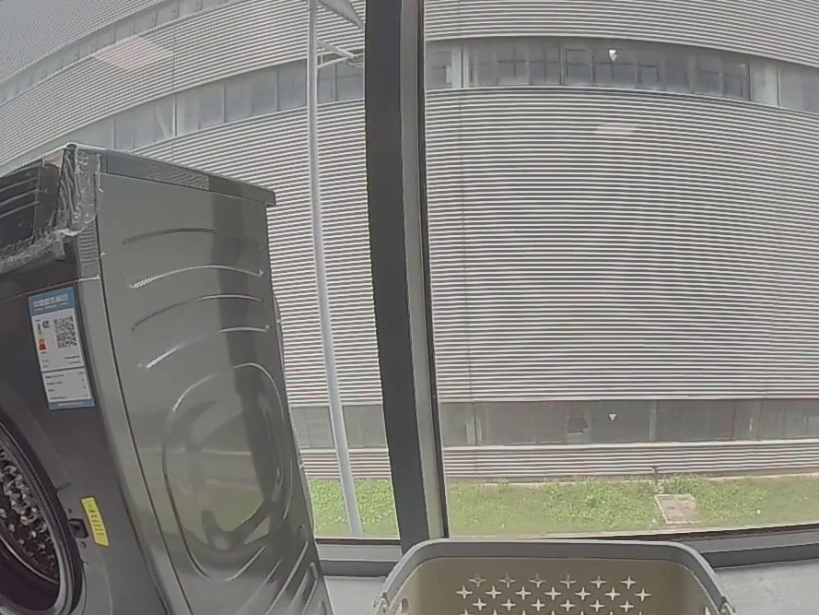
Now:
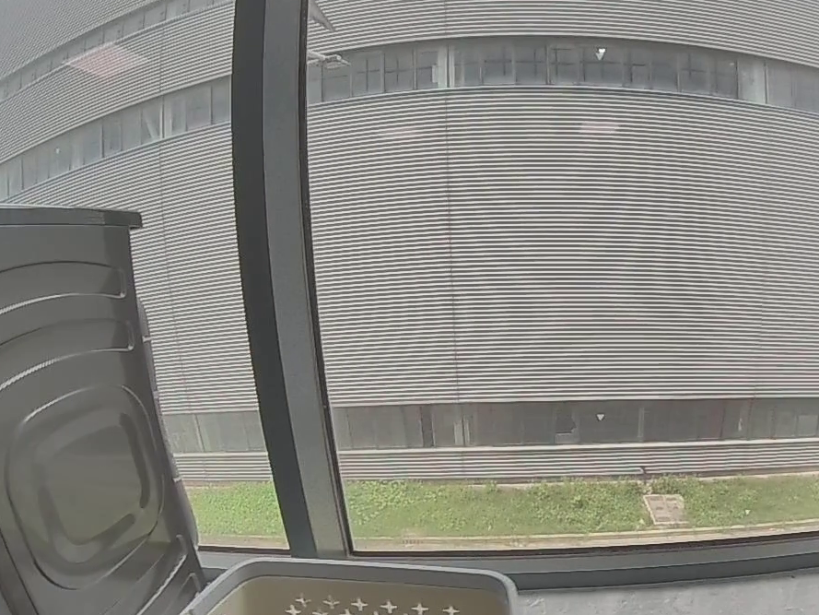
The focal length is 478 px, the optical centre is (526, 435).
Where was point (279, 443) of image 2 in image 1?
[400, 432]
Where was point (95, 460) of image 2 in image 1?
[239, 444]
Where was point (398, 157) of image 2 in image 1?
[519, 156]
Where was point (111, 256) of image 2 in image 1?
[252, 231]
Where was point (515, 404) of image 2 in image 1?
[620, 396]
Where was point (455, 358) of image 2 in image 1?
[567, 352]
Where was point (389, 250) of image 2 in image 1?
[507, 246]
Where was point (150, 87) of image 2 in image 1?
[252, 68]
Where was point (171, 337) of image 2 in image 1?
hidden
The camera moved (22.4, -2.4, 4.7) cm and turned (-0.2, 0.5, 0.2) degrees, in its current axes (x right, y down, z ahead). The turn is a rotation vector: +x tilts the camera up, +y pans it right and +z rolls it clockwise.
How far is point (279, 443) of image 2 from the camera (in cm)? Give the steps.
In image 1: (400, 432)
Lens distortion: too large to triangulate
Depth by eye ≈ 85.6 cm
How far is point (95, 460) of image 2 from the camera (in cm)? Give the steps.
In image 1: (239, 444)
Lens distortion: too large to triangulate
Depth by eye ≈ 54.1 cm
